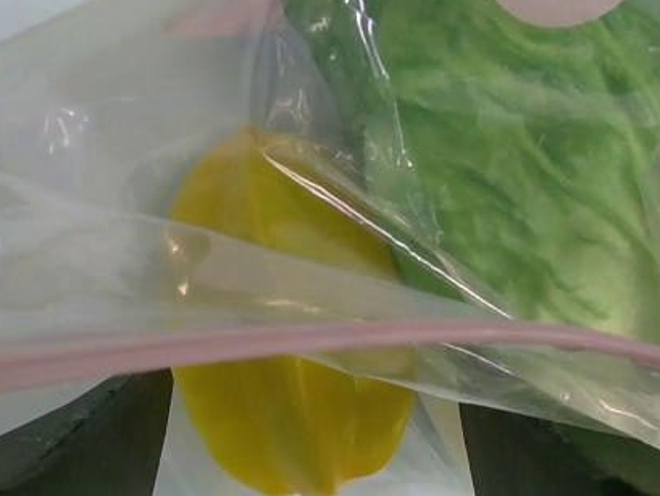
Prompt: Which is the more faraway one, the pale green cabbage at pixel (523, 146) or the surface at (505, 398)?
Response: the pale green cabbage at pixel (523, 146)

